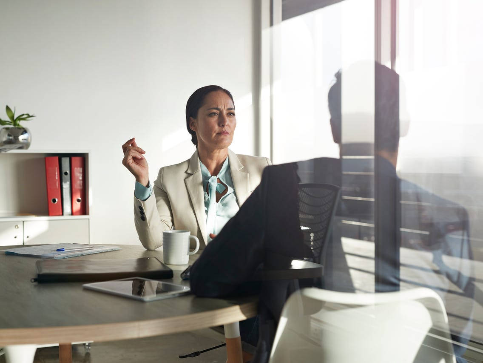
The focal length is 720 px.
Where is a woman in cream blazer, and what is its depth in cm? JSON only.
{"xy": [186, 175], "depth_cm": 277.8}
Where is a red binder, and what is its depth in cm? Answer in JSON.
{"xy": [53, 185], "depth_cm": 355.2}
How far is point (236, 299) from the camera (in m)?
1.70
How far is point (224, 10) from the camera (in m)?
4.47
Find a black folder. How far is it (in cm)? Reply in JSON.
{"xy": [100, 269], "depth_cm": 192.2}
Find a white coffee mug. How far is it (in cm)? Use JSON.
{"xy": [177, 246], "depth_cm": 207.4}
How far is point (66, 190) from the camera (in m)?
3.61
